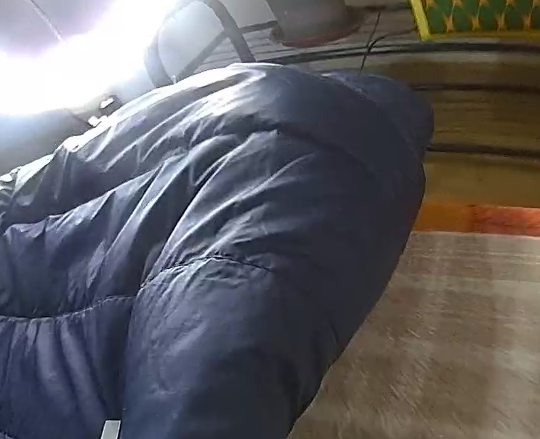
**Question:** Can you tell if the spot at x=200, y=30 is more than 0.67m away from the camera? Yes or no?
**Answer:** yes

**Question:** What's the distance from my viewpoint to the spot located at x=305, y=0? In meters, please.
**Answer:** 0.757m

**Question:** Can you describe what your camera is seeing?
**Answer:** I see a shiny, dark blue quilted item like a puffer jacket filling much of the view, with a bright glare at the top left, a brownish woven-looking surface at the lower right, and a yellow-and-green patterned item at the top right.

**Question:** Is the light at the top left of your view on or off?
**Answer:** It is on, shining very brightly.

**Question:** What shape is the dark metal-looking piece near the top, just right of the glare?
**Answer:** It is a curved, arch-like loop.

